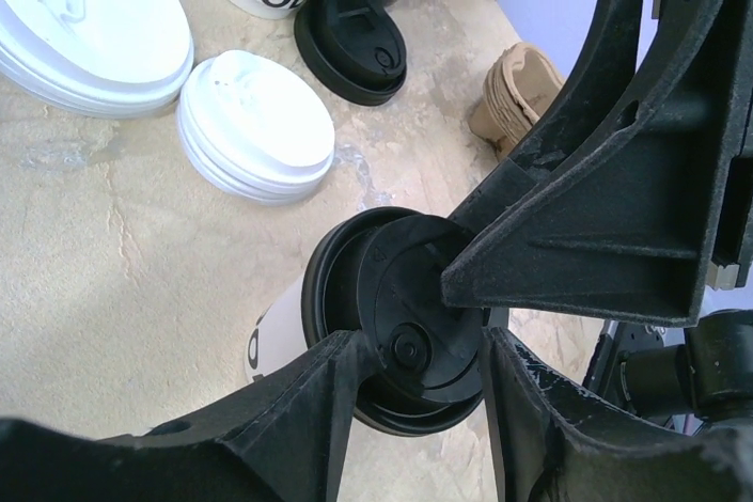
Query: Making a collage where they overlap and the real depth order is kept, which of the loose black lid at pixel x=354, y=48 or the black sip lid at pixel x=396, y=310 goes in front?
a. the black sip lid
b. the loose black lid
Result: a. the black sip lid
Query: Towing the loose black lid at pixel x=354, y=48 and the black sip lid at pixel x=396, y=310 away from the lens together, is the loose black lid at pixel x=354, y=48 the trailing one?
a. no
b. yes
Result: a. no
